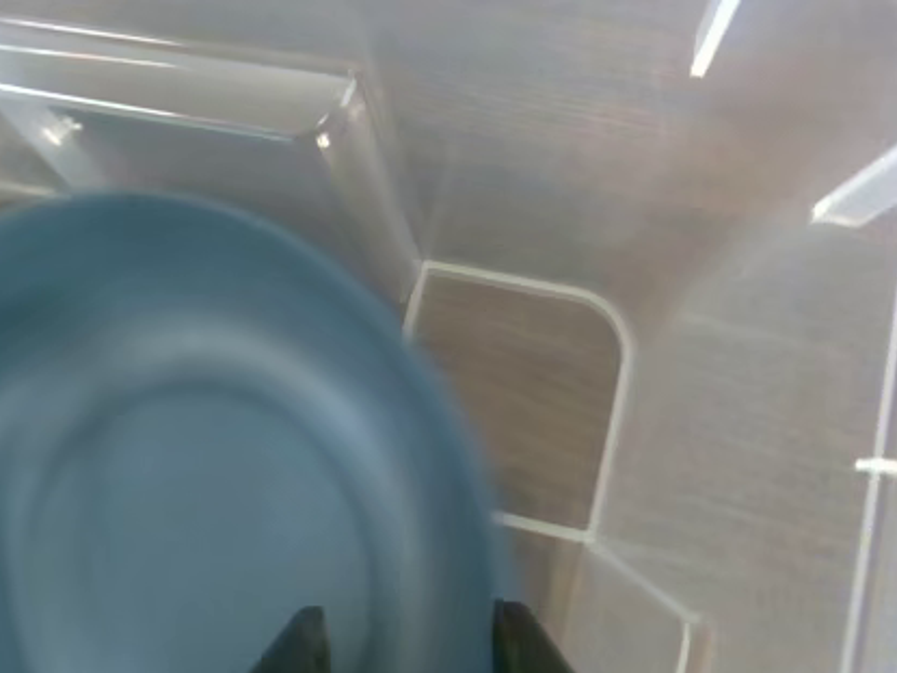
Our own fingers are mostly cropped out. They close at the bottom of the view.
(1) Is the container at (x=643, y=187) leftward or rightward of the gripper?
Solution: Right
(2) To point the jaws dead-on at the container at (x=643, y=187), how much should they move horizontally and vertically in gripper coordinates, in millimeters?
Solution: 82 millimeters to the right, then 35 millimeters up
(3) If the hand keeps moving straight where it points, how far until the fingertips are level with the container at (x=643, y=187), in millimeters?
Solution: About 168 millimeters
